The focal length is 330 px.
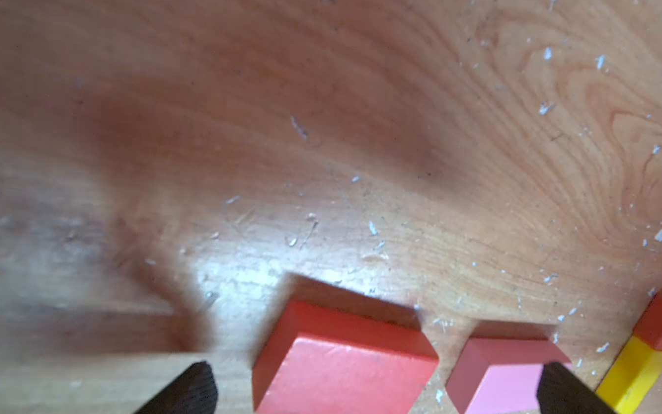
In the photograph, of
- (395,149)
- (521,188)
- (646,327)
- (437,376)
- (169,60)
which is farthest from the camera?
(646,327)

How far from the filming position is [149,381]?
0.356ft

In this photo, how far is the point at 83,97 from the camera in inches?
3.02

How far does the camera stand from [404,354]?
11.5cm

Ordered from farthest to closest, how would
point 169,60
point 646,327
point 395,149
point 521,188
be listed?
point 646,327 > point 521,188 > point 395,149 > point 169,60

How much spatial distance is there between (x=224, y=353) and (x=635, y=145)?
0.18 m

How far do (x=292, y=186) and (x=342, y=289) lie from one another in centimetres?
4.0

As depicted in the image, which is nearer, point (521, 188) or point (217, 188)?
point (217, 188)

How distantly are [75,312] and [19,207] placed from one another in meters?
0.03

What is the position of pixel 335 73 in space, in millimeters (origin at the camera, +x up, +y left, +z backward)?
(33, -2, -87)

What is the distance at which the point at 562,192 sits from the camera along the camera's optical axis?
128mm

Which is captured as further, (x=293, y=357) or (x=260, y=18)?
(x=293, y=357)

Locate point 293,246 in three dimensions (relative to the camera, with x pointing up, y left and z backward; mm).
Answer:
(-11, 10, -104)

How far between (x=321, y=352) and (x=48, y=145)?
82 millimetres

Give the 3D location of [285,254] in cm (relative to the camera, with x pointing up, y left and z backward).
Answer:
(-1.3, 1.3, -10.4)

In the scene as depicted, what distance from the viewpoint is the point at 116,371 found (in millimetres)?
104

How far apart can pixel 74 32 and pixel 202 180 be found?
3.6 cm

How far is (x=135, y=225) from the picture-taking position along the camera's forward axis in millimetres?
90

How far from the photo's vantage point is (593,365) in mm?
194

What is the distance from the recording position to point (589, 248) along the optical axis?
0.485ft

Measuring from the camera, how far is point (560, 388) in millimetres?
79

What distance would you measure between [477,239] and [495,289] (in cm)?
3.0

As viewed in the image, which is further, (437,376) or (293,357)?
(437,376)
